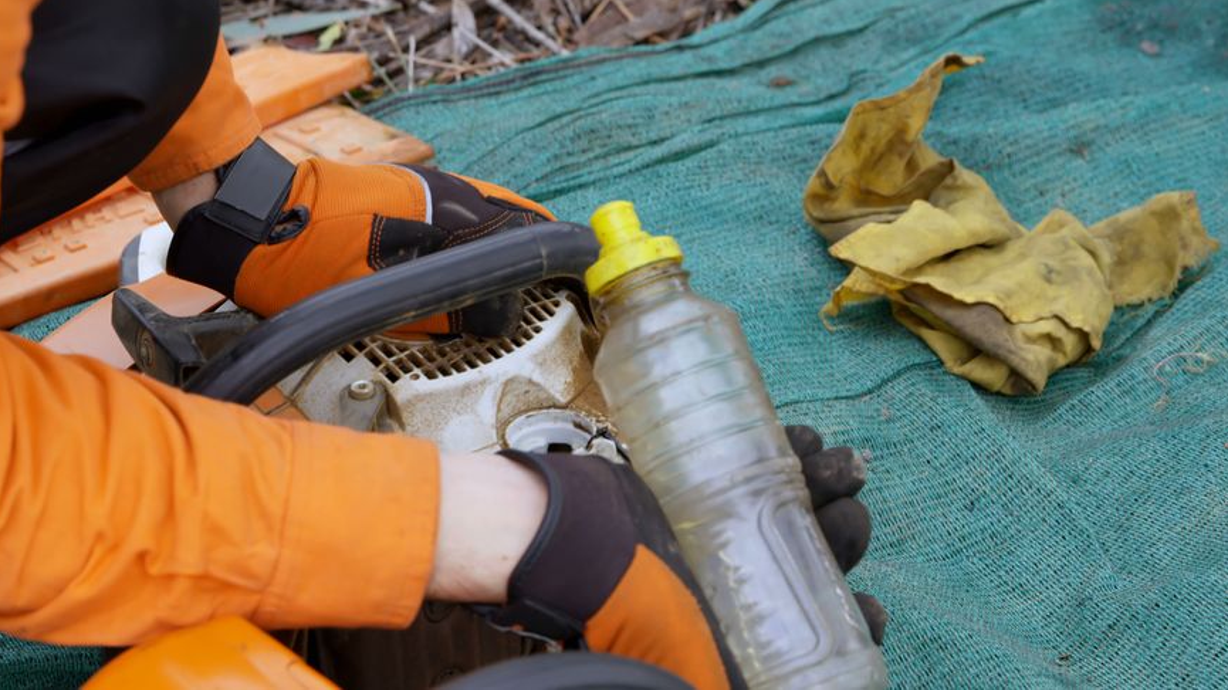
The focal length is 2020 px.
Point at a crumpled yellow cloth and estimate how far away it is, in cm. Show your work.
Location: (983, 249)
Edge pixels: (811, 182), (1166, 296)
Size in the image = √((1166 − 811)² + (296 − 182)²) = 373 px
True size ≈ 24.5 cm
Depth = focal length × true size ÷ size in the image = 2020 × 24.5 ÷ 373 = 132.7 cm
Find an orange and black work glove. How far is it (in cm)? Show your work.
Location: (338, 232)
Edge pixels: (176, 229), (547, 220)
Size in the image = √((547 − 176)² + (229 − 220)²) = 371 px
True size ≈ 20.0 cm
Depth = focal length × true size ÷ size in the image = 2020 × 20.0 ÷ 371 = 108.9 cm
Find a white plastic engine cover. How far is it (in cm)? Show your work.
Location: (467, 384)
Edge pixels: (283, 393), (589, 375)
Size in the image = √((589 − 283)² + (393 − 375)²) = 307 px
True size ≈ 15.6 cm
Depth = focal length × true size ÷ size in the image = 2020 × 15.6 ÷ 307 = 102.6 cm
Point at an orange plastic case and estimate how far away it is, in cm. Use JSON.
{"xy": [129, 209], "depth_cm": 140.8}
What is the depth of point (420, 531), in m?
0.861
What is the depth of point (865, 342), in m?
1.324
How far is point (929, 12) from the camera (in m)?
1.661
